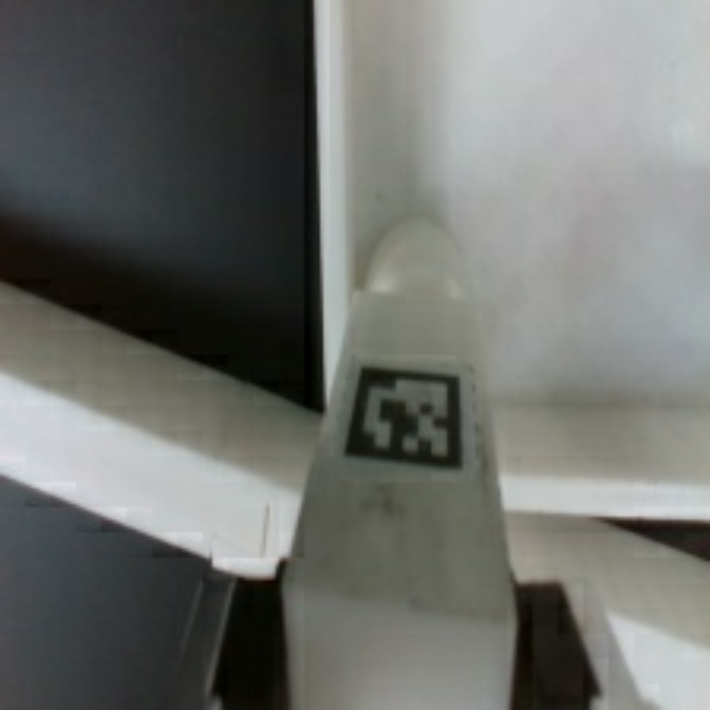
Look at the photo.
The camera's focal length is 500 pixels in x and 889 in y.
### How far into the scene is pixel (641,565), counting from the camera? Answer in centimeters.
15.7

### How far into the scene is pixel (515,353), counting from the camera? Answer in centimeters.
16.1

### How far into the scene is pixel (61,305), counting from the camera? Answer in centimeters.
16.9

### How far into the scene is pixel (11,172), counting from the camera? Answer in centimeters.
16.0

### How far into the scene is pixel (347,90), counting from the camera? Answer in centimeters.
14.3

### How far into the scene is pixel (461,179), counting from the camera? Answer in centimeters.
15.0

